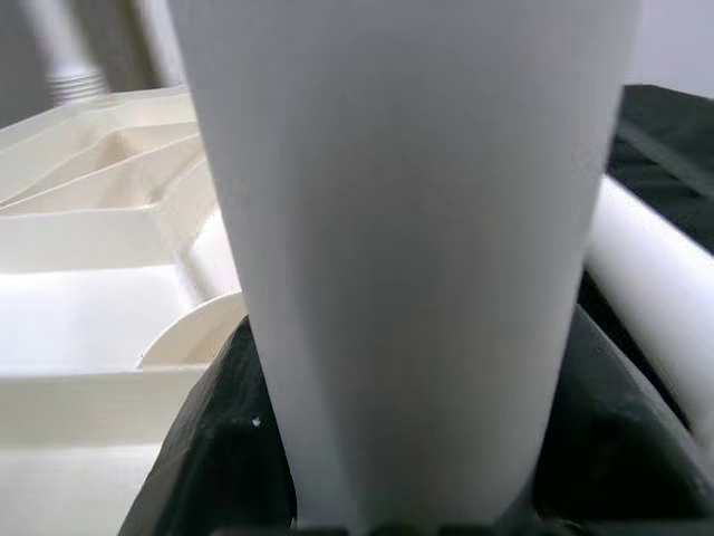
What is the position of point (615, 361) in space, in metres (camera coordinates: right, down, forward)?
(0.036, 0.014, 0.063)

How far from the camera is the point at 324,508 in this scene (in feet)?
0.207

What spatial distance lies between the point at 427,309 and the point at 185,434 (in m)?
0.035

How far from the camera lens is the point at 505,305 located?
6.1 centimetres

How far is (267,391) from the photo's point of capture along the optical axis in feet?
0.198

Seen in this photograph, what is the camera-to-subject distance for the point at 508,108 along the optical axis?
50 mm

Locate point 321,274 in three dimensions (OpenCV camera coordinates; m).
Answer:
(-0.005, 0.002, 0.059)

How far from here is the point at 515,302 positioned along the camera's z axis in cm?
6.2

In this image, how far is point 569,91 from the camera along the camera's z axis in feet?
0.165

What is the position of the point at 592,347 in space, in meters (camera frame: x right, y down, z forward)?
(0.034, 0.012, 0.065)

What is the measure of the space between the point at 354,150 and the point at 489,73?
1.7 centimetres

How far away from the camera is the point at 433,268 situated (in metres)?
0.058

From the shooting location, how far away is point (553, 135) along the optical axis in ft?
0.171

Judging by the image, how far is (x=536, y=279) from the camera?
0.061m

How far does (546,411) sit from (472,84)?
1.70 inches

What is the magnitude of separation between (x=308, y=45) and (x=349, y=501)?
0.192 feet

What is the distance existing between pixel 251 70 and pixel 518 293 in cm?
4.4
